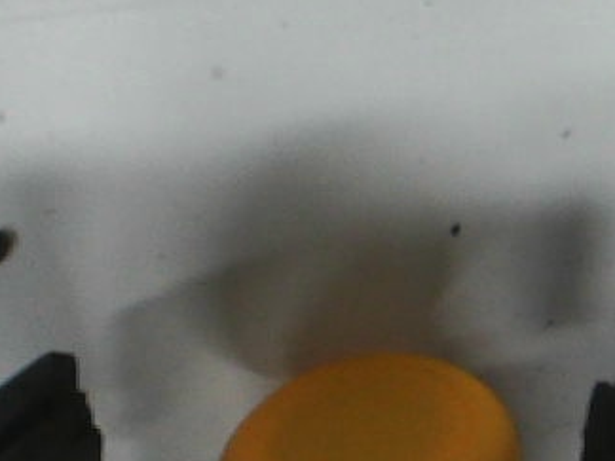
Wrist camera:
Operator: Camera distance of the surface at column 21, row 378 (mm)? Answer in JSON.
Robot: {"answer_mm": 107}
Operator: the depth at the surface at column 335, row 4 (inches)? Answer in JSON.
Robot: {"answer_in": 4.5}
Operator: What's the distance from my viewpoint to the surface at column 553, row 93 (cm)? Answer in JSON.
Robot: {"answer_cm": 12.2}
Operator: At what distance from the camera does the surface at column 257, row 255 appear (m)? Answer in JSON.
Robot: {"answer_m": 0.127}
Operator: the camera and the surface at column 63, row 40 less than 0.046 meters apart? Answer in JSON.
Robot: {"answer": false}
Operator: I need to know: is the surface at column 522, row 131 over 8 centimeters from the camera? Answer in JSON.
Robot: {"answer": true}
